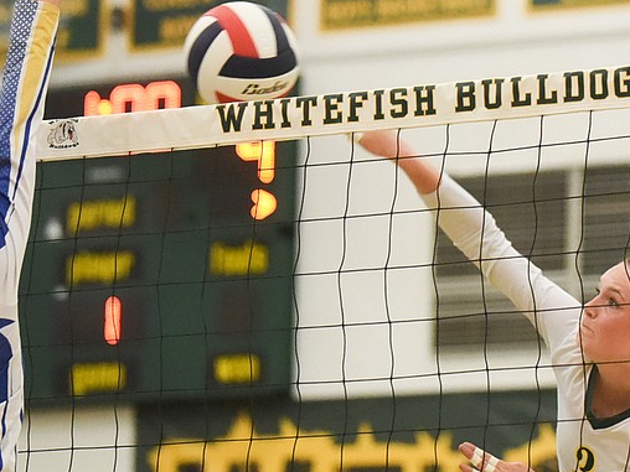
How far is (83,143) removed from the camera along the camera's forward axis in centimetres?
958

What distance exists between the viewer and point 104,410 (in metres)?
15.5

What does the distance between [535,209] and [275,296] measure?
120cm

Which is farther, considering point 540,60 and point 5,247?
point 540,60

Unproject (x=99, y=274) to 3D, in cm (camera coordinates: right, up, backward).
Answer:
(-96, -17, -1508)

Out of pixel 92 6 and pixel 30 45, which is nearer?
pixel 30 45

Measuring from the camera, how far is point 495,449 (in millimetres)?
13992

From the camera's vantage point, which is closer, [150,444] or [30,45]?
[30,45]

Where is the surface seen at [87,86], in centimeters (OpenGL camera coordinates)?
(-105, 70, -1560)

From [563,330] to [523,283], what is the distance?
178 mm

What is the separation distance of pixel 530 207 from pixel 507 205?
6.4 inches

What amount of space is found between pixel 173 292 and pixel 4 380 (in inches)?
307

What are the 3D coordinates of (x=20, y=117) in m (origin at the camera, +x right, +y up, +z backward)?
(-0.65, 0.26, -7.38)

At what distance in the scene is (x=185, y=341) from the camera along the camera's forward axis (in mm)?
14641

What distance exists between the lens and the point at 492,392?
14.2 meters

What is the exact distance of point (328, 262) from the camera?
15156 millimetres

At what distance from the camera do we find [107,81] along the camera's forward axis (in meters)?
15.7

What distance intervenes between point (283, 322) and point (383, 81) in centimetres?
160

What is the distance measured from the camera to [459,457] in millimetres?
13922

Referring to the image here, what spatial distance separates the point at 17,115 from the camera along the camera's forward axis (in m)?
7.37

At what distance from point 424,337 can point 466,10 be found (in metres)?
1.61
